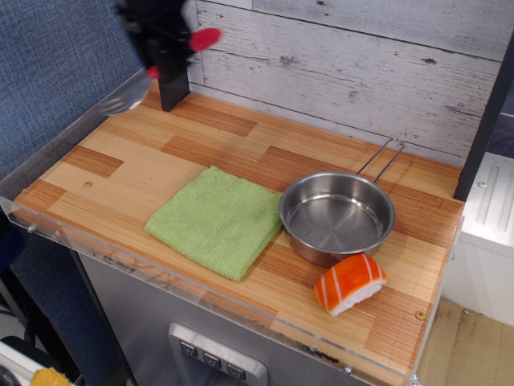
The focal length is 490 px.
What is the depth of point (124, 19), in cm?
41.0
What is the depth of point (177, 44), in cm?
39.3
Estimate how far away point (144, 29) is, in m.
0.411
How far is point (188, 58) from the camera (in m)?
0.387
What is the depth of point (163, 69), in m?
0.414
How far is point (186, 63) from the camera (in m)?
0.393
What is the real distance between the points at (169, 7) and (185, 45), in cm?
3.7
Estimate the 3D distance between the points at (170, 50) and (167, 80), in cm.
3.4
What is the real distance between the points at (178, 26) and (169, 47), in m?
0.025
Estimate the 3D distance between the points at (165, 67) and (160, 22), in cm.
4.0
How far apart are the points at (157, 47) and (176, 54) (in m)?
0.016
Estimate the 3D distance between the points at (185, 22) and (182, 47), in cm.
2.0
